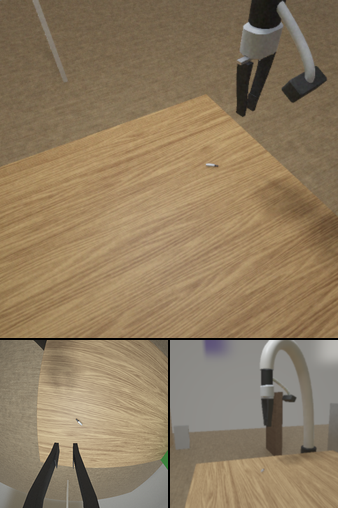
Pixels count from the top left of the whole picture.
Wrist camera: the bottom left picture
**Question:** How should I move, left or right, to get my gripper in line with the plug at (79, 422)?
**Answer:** right

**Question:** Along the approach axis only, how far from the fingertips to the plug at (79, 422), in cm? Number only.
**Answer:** 18.1

